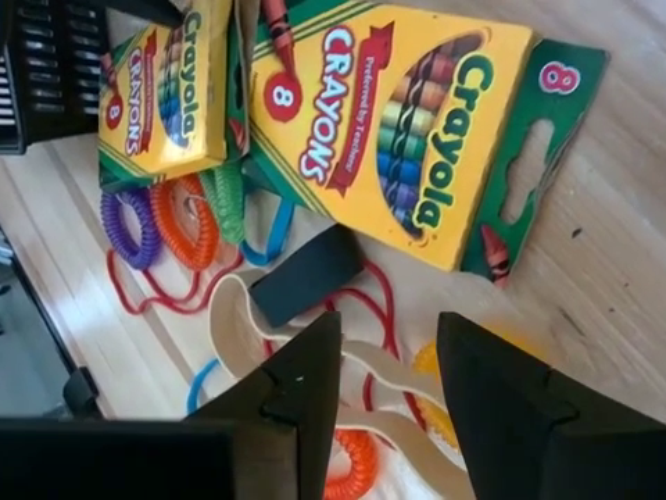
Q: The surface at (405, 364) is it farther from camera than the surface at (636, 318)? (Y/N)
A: Y.
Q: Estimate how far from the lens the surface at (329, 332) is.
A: 0.091 meters.
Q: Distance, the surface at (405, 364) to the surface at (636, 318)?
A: 0.074 meters.
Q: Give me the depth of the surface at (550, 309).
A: 0.132 meters.
